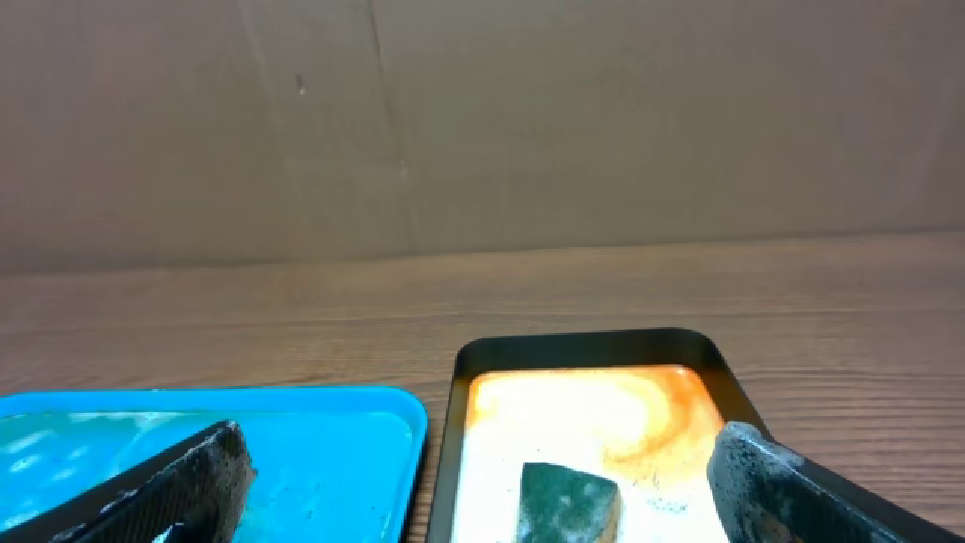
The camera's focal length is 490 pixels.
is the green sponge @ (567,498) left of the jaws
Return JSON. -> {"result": false}
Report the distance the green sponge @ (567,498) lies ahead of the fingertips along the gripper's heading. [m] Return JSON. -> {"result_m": 0.112}
